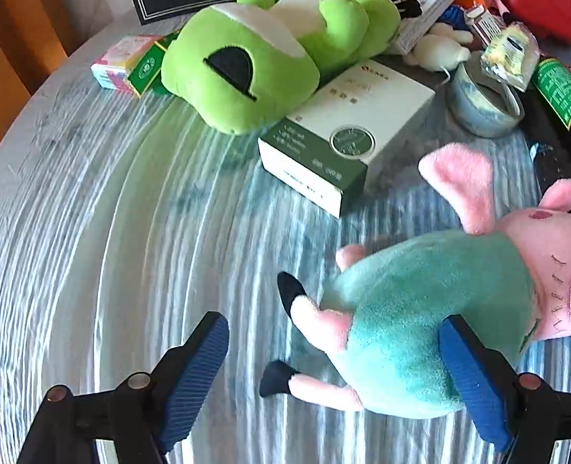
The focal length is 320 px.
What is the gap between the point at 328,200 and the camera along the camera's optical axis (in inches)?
8.15

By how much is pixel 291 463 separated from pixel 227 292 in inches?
4.53

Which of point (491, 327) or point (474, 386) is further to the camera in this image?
point (491, 327)

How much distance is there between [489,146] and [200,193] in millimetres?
252

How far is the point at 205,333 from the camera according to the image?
0.324 ft

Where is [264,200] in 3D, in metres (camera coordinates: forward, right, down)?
(0.228, -0.015, -0.022)

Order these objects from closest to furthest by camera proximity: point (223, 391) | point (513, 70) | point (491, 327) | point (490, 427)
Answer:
point (490, 427), point (491, 327), point (223, 391), point (513, 70)

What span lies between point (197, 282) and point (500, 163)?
0.868ft

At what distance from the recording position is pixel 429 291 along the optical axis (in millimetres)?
122

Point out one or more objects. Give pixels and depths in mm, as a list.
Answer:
- striped counter [126,245]: 221 mm
- pig plush [434,321]: 116 mm

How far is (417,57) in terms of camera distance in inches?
9.77

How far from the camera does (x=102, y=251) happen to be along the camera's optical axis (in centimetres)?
22.0

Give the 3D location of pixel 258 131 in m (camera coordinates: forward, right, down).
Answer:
(0.256, -0.024, -0.084)

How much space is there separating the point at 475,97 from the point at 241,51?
0.193m

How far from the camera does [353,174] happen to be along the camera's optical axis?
19.3 cm

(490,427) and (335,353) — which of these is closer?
(490,427)

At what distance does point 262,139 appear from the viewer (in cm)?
21.2

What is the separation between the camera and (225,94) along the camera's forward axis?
0.628ft
